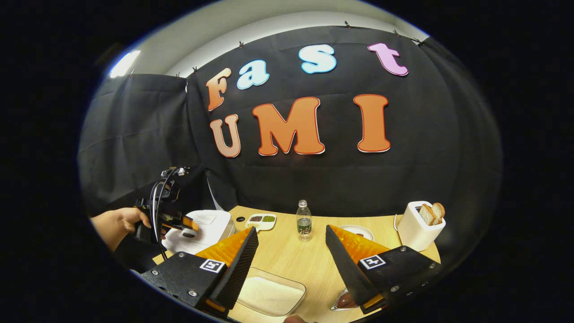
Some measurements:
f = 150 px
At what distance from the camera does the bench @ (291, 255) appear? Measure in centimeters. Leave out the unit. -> 47.4
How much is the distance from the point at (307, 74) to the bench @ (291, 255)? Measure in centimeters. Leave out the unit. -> 94.8
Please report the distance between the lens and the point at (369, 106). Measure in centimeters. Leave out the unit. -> 54.9
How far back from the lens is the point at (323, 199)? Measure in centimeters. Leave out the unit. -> 76.2
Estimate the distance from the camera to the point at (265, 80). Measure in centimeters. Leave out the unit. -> 66.5
